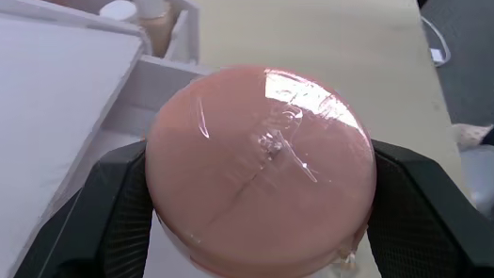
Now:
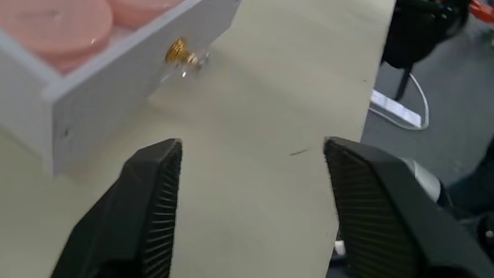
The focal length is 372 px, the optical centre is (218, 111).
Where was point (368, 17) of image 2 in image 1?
[399, 23]
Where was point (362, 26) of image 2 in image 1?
[400, 37]
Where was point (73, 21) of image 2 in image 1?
hidden
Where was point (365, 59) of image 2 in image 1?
[423, 77]
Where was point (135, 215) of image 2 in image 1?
on the gripper
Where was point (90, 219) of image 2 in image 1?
on the gripper
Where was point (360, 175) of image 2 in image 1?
on the gripper
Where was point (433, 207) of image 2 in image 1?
on the gripper
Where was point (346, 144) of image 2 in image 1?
on the gripper
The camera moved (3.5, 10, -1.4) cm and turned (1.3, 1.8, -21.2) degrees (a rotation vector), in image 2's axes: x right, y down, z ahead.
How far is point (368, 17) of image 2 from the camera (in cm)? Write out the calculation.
In image 1: (399, 23)
Lens distortion: small
Corrected for the turn = (399, 23) rotated by (-1.3, -1.8, 21.2) degrees = (402, 101)
Disparity in y = 101 − 17 = 84 px
Pixels from centre = 101 − 111 = -10 px
Depth = (focal length × move down − pixels from centre × move ahead) / disparity = (372 × 10 − (-10) × (-1.4)) / 84 = (3720 − 14) / 84 = 3706 / 84 = 44.1 cm
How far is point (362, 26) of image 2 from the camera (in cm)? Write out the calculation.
In image 1: (400, 37)
Lens distortion: small
Corrected for the turn = (400, 37) rotated by (-1.3, -1.8, 21.2) degrees = (398, 114)
Disparity in y = 114 − 26 = 88 px
Pixels from centre = 114 − 111 = 3 px
Depth = (focal length × move down − pixels from centre × move ahead) / disparity = (372 × 10 − 3 × (-1.4)) / 88 = (3720 − (-4.2)) / 88 = 3724.2 / 88 = 42.3 cm
